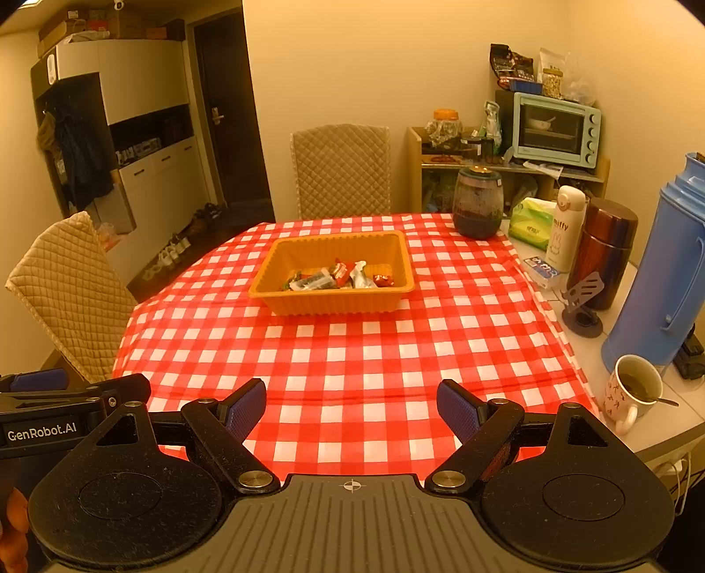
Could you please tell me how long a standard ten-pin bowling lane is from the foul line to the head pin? 60 feet (about 18.3 metres)
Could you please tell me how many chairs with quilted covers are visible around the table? There are two chairs with quilted covers.
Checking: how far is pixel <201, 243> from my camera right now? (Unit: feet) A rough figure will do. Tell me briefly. Looks like 9 ft.
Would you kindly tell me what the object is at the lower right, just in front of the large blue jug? It is a mug with a spoon in it.
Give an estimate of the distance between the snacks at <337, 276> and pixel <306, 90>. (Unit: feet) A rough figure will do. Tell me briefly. ~4 ft
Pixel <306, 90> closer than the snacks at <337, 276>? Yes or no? No
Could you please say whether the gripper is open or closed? The gripper is open.
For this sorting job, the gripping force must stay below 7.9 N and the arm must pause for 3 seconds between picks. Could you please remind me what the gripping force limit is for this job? 7.9 N
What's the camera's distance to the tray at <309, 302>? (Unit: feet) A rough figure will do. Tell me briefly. I'd estimate 2 ft.
